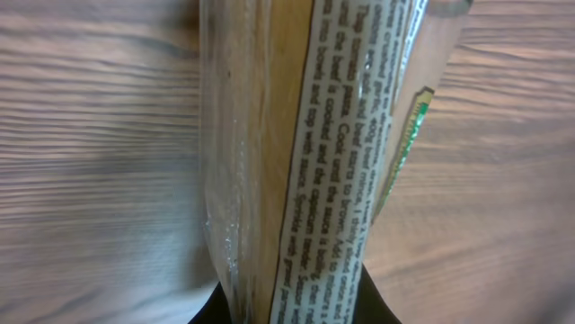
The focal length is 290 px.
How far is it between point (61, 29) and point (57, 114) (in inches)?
1.72

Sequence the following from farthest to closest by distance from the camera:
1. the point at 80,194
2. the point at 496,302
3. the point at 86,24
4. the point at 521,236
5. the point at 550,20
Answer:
the point at 496,302 > the point at 521,236 > the point at 550,20 > the point at 80,194 > the point at 86,24

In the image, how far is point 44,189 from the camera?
165 millimetres

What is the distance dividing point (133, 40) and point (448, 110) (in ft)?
0.691

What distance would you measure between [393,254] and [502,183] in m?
0.113

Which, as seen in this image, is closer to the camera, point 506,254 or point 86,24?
point 86,24

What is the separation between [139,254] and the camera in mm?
191

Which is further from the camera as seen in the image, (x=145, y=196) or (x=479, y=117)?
(x=479, y=117)

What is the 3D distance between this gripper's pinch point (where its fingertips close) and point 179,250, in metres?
0.128

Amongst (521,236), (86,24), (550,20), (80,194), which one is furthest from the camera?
(521,236)

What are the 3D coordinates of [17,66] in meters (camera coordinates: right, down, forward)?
(-0.136, -0.049, 0.145)

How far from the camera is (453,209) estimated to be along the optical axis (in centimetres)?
24.4

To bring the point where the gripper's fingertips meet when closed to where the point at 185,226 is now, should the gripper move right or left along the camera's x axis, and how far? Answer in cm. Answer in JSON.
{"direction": "left", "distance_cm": 6.7}

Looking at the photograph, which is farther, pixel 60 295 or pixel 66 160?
pixel 60 295

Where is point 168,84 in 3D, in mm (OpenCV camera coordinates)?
(-68, -44, 164)

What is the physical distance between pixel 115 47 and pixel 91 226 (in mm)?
107

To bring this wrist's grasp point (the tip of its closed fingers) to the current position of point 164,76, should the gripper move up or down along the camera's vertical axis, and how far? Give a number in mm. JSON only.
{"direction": "up", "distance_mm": 82}

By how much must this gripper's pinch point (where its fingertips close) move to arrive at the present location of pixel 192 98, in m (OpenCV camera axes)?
(-0.055, -0.071, 0.074)

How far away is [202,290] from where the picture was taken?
21.1 centimetres

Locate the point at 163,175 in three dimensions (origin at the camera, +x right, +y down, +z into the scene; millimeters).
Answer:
(-77, 8, 179)

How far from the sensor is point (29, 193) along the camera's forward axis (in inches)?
6.45

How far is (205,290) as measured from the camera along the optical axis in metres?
0.211

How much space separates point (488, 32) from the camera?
0.202 meters

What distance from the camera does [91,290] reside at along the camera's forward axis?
0.191 m

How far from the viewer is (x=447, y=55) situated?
197 mm

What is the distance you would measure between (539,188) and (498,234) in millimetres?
55

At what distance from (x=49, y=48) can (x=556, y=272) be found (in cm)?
46.8
